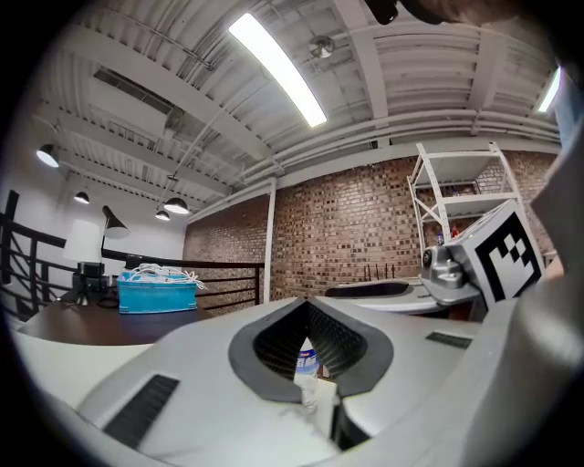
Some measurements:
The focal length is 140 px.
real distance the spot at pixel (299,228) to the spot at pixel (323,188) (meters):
0.71
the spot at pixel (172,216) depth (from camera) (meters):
3.63
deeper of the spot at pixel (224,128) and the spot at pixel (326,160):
spot at pixel (326,160)
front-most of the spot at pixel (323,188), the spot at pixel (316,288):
spot at pixel (316,288)
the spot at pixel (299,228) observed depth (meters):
2.08
